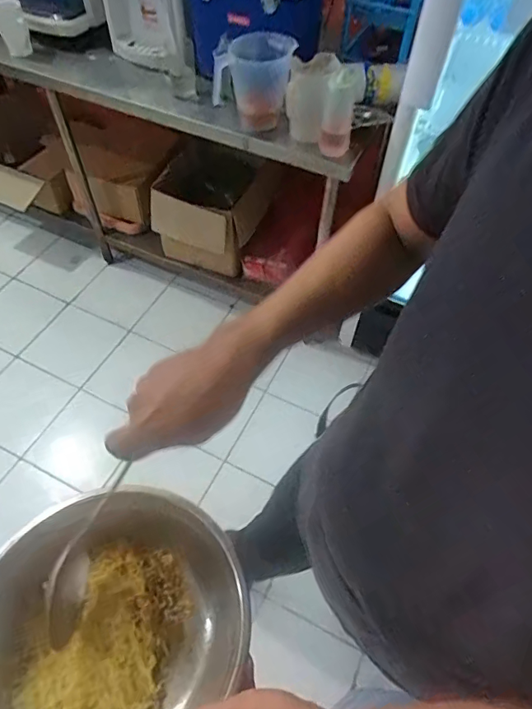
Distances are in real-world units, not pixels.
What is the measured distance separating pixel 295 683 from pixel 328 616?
0.181 m

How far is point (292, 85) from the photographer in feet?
3.495

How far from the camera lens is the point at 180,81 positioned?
1265 millimetres

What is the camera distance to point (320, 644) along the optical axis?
4.117ft

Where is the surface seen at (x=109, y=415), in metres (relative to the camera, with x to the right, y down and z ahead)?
(-0.573, 0.224, 1.722)

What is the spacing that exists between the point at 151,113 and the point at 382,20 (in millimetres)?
679

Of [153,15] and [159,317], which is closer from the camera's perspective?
[153,15]

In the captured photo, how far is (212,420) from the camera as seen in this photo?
1.295 feet

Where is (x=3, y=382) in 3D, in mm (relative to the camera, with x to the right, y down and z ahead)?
(-934, 101, 1680)

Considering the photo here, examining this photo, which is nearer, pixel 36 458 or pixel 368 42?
pixel 368 42

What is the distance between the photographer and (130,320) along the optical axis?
1.858 m

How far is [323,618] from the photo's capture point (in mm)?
1294

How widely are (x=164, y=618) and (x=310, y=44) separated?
1333mm

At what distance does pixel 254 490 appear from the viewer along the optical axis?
1.044m

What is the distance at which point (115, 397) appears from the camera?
1730 millimetres

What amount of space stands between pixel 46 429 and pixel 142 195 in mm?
971

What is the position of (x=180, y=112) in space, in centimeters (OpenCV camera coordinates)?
(-23.6, -67.2, 130.8)

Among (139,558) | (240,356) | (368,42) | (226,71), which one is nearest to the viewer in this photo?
(240,356)

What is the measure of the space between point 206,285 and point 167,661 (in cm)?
142.9

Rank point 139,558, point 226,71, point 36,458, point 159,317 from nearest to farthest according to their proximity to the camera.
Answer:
1. point 139,558
2. point 226,71
3. point 36,458
4. point 159,317

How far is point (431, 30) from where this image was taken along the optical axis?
3.083 ft

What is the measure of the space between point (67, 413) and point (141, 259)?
67.1 centimetres

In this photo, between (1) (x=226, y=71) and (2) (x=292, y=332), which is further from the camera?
(1) (x=226, y=71)
